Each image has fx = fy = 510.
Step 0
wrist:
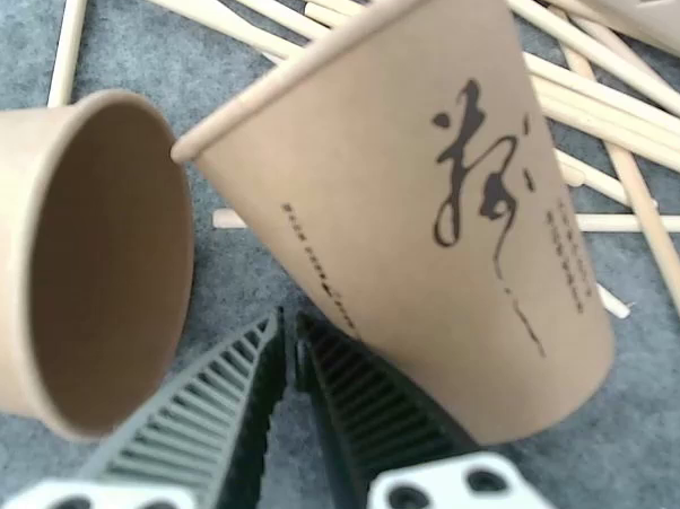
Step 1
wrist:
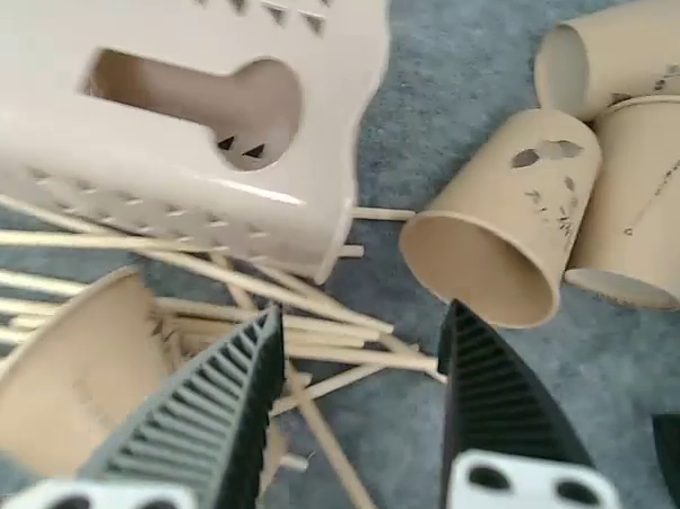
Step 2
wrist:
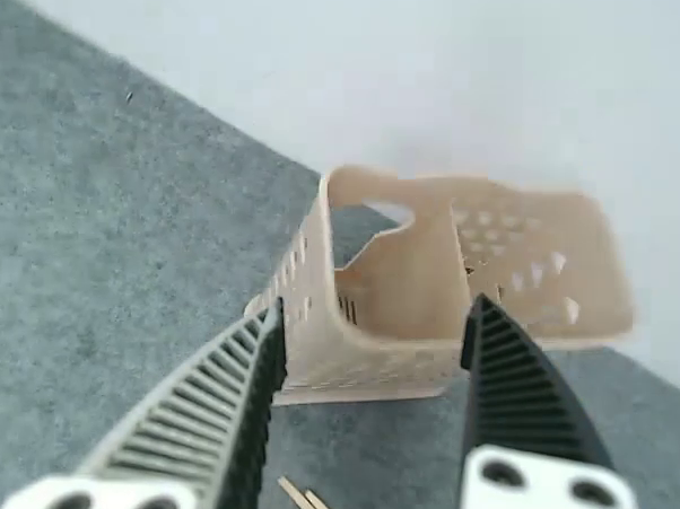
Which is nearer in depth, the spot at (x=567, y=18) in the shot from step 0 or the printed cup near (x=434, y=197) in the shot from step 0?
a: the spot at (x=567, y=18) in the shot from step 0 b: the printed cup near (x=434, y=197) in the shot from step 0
b
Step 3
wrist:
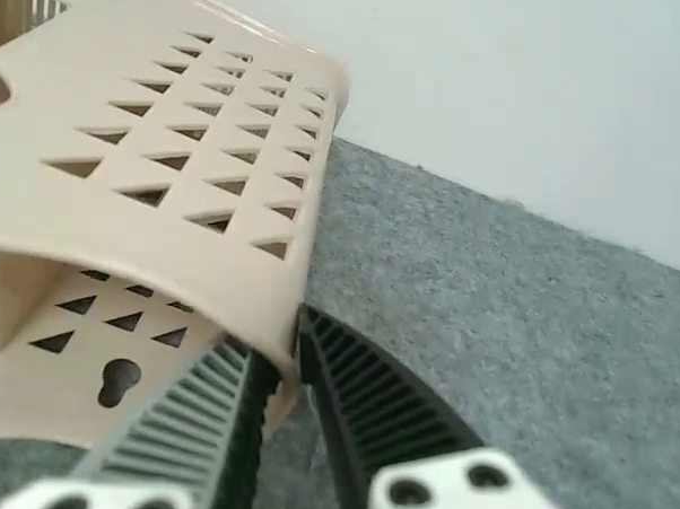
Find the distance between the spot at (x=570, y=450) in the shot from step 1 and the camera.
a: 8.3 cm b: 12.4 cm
a
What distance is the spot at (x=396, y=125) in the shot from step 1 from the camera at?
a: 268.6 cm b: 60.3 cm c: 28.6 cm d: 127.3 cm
c
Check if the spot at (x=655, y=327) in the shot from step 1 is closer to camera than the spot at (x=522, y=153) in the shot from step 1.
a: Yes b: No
b
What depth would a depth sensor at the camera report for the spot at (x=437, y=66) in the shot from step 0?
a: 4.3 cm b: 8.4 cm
b
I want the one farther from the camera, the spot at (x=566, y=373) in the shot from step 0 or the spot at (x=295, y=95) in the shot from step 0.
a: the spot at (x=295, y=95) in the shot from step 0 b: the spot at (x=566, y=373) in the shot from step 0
b
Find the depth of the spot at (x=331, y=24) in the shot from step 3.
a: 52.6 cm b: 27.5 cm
b
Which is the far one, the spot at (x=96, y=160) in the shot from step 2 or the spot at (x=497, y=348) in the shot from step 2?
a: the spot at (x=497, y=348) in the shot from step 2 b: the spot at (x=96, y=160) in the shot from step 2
b
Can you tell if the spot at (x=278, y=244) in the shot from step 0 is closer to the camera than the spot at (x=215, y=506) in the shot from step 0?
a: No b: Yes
a
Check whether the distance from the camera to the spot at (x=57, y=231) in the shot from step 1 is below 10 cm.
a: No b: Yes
a
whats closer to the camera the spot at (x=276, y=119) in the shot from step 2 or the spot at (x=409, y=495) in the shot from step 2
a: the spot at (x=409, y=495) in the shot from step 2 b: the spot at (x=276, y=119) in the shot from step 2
a
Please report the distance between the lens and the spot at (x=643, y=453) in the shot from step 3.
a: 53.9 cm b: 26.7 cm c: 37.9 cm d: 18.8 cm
b
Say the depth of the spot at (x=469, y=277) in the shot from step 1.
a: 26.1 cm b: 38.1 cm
a
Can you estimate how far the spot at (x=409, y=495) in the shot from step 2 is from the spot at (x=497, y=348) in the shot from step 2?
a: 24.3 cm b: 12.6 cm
a
